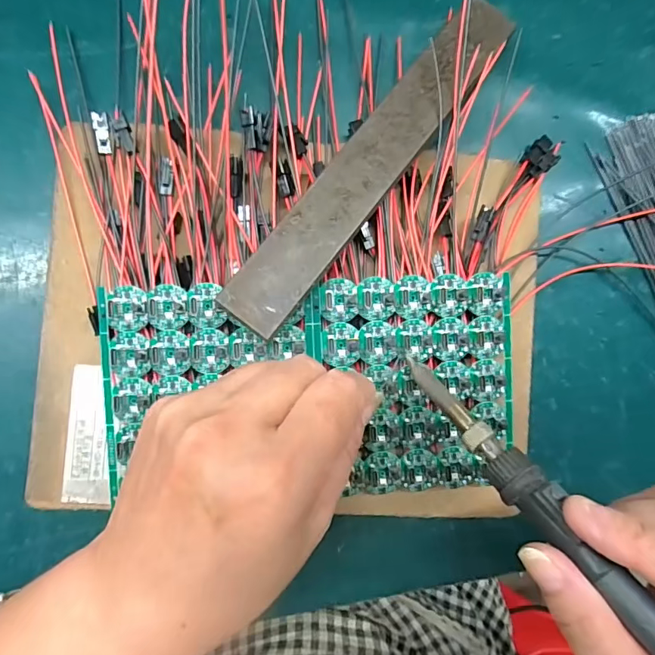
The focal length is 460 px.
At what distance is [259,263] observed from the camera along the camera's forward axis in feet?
0.665

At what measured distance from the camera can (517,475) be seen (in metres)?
0.178

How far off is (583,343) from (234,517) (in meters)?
0.216

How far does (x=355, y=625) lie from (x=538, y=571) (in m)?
0.172

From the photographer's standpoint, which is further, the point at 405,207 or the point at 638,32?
the point at 638,32

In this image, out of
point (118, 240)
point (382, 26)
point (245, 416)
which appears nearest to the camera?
point (245, 416)

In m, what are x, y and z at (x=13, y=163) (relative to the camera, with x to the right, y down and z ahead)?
(-0.161, -0.084, 0.233)

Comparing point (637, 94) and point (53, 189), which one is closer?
point (53, 189)

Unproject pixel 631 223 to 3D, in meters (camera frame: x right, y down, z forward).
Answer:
(0.176, -0.060, 0.262)

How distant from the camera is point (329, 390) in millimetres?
161

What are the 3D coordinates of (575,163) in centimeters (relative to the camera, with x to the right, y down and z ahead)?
(14.3, -9.4, 25.9)

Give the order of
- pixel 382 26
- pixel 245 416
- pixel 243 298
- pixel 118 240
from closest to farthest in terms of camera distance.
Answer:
pixel 245 416
pixel 243 298
pixel 118 240
pixel 382 26

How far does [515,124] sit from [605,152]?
0.056 meters

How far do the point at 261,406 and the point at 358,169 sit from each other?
12.5 centimetres

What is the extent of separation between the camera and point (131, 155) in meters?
0.217

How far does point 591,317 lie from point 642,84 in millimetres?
142

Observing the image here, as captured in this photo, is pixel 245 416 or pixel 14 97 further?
pixel 14 97

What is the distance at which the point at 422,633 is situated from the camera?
31.1 cm

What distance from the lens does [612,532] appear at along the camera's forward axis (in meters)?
0.151

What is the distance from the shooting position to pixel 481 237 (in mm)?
235

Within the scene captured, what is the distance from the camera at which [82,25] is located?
240mm

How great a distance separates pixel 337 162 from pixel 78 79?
0.470ft

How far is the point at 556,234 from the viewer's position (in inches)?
10.09
